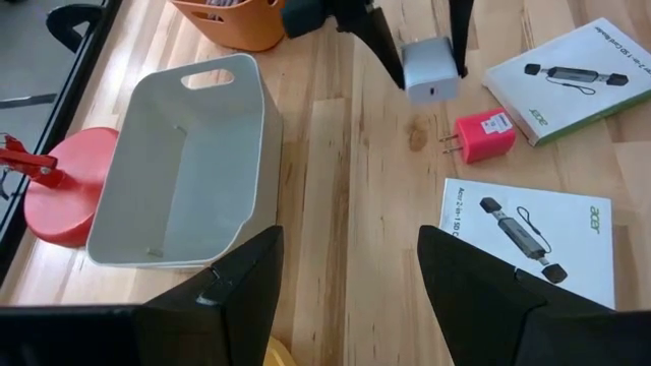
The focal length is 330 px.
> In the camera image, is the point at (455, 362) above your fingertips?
no
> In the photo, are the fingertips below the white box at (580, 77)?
yes
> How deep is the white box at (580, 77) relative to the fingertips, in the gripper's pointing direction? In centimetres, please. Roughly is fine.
21
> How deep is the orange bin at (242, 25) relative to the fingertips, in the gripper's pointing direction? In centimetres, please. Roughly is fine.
32
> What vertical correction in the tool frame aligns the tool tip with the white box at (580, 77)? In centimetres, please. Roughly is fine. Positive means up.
+5
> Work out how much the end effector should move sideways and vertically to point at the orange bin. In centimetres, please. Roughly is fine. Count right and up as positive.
(-11, +10)
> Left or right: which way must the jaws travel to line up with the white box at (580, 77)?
right
